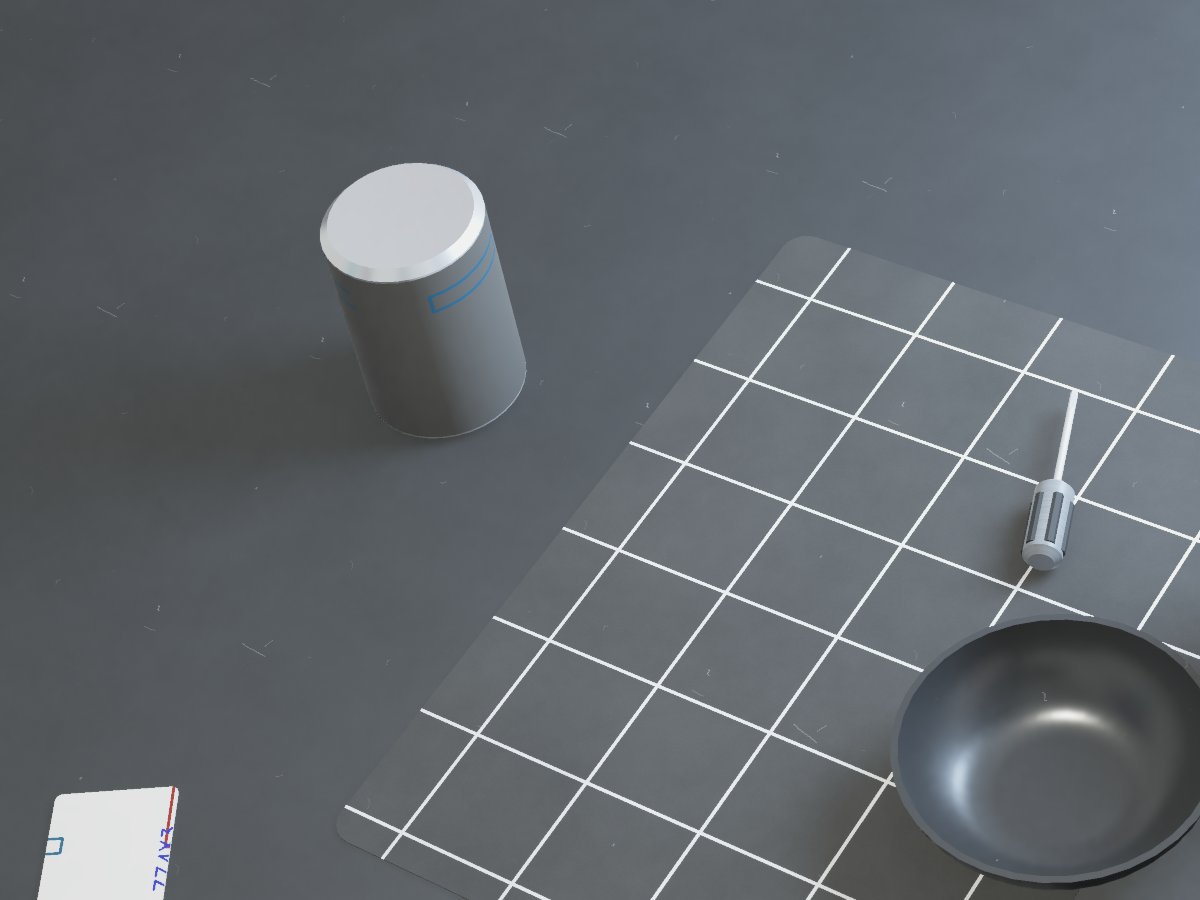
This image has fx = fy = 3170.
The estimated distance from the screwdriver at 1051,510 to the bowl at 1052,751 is 0.12 m.
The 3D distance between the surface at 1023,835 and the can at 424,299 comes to 0.35 m.
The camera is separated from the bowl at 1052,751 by 1.27 m.
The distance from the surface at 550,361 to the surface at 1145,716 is 0.35 m.
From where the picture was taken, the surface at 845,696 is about 1.31 m away.
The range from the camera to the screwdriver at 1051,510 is 1.34 m.
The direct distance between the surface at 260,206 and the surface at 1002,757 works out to 0.51 m.
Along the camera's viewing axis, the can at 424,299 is 1.38 m out.
